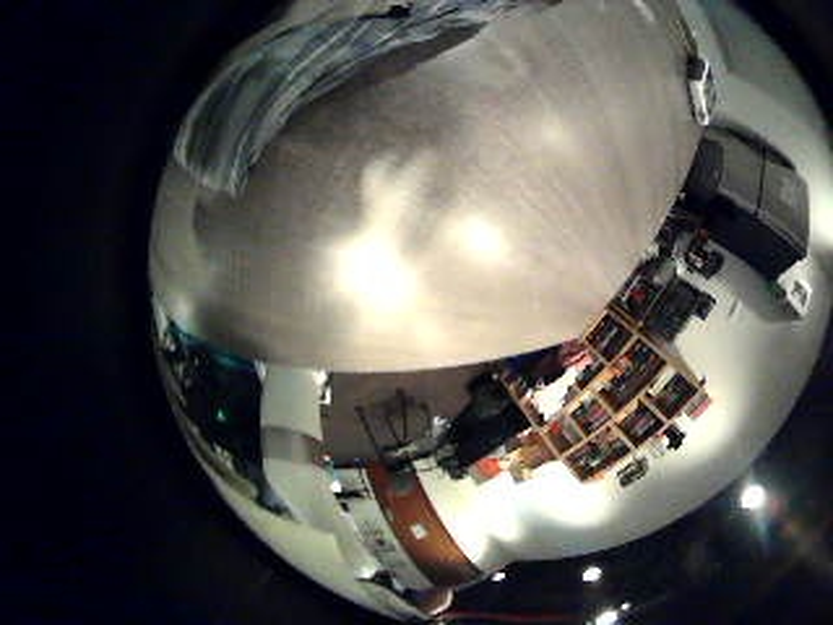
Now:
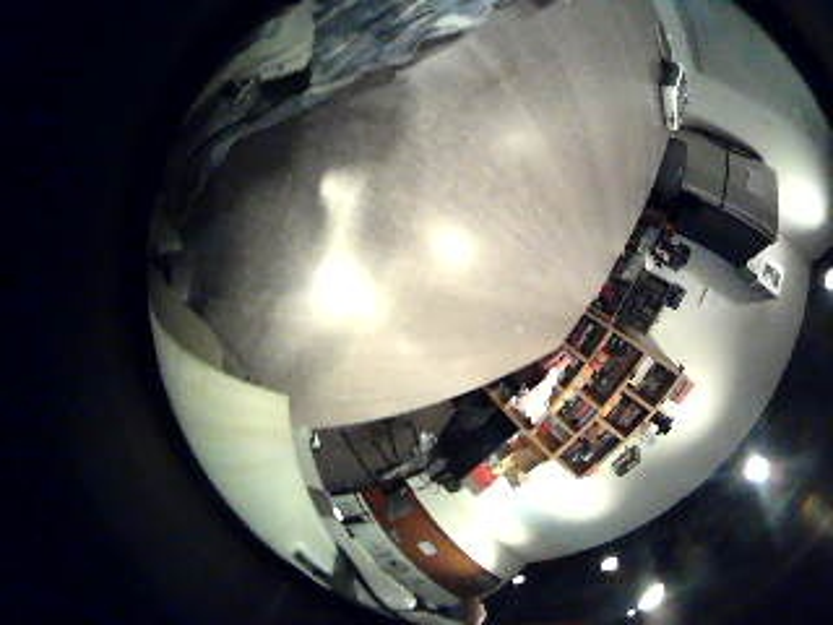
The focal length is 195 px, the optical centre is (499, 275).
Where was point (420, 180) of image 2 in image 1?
[452, 159]
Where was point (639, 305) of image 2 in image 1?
[667, 313]
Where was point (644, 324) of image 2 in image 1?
[670, 332]
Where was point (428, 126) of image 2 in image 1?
[460, 114]
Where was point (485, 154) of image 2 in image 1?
[509, 140]
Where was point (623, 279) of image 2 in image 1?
[653, 284]
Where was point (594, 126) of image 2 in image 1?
[617, 118]
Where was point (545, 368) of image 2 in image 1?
[564, 365]
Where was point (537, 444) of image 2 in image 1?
[546, 442]
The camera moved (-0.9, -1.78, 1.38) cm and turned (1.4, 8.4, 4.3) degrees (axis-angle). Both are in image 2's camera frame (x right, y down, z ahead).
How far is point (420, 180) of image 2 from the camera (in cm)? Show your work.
Match in image 1: (452, 159)
Lens distortion: too large to triangulate
Depth by eye ≈ 9.3 cm
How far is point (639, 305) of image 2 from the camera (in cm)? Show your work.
Match in image 1: (667, 313)
Lens distortion: too large to triangulate
Depth by eye ≈ 157.0 cm
